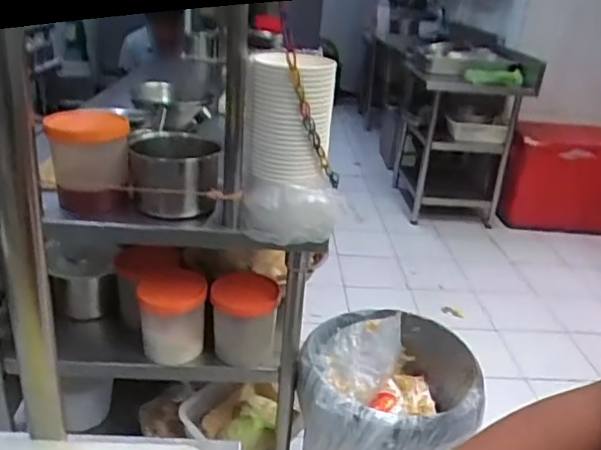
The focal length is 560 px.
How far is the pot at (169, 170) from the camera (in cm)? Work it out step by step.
Endpoints: (129, 175), (218, 175)
Actual span ≈ 16.8 cm
Span in the image = 218 - 129 = 89 px
Distance = focal length · actual span / span in the image = 560 · 16.8 / 89 = 105.7 cm
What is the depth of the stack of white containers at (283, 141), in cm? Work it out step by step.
Endpoints: (297, 52), (293, 243)
Actual span ≈ 32.3 cm
Span in the image = √((297 - 293)² + (243 - 52)²) = 191 px
Distance = focal length · actual span / span in the image = 560 · 32.3 / 191 = 94.7 cm
